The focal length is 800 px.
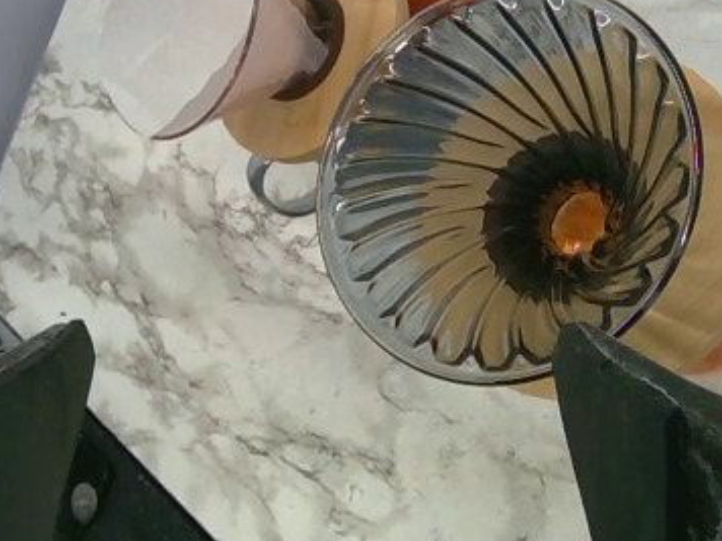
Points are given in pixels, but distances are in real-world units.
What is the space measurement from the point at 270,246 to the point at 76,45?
1.111 ft

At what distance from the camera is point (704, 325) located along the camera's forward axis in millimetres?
235

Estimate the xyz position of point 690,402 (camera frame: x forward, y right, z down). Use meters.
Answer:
(0.100, 0.041, 0.016)

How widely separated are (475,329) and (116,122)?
0.523 metres

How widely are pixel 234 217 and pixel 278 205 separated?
44 millimetres

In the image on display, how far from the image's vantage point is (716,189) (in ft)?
0.779

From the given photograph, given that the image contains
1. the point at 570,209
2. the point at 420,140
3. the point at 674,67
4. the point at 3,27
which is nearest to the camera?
the point at 674,67

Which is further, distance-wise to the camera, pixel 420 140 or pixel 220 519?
pixel 220 519

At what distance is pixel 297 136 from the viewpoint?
39.1cm

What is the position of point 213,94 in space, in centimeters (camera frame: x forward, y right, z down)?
(31.9, -6.0, -7.2)

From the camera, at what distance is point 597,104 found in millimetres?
229

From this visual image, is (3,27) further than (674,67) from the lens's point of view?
Yes

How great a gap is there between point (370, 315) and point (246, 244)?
1.106ft

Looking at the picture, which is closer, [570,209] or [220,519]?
[570,209]

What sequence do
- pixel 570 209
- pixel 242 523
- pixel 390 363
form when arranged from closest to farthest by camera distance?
pixel 570 209, pixel 390 363, pixel 242 523

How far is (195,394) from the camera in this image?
0.561 meters

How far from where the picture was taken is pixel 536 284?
268 mm

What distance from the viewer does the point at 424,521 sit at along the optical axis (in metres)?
0.439

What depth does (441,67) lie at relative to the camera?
0.238m

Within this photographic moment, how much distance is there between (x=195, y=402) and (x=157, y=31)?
0.292 meters

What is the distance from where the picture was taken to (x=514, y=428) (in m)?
0.417

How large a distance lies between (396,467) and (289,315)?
0.125 meters

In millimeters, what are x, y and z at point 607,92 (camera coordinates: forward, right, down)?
(216, 67, -49)
